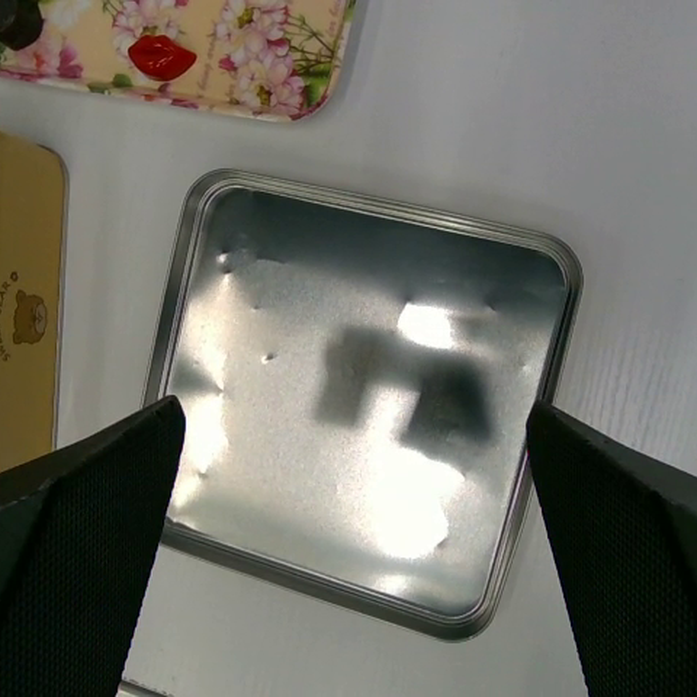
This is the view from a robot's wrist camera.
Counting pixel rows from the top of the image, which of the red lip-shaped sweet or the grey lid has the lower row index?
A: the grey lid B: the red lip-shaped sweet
B
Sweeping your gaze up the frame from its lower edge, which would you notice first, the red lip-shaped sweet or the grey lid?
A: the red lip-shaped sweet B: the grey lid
B
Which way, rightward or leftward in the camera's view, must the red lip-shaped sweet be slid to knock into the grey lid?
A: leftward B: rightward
B
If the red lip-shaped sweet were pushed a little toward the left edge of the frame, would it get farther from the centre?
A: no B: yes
B
